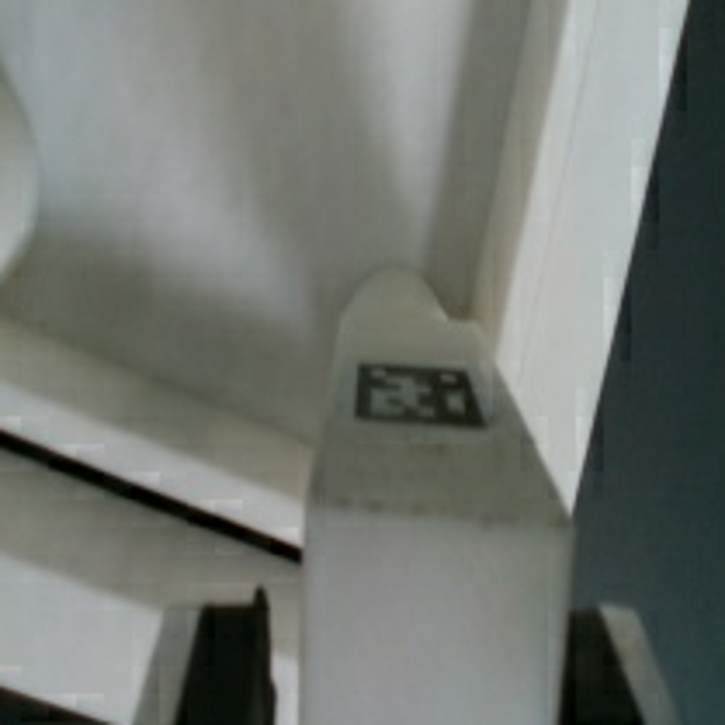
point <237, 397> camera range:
14.3 centimetres
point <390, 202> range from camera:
14.3 centimetres
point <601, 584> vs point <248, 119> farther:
point <601, 584>
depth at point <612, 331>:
13.1 centimetres
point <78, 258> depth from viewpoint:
13.5 centimetres
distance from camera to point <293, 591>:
13.7 centimetres
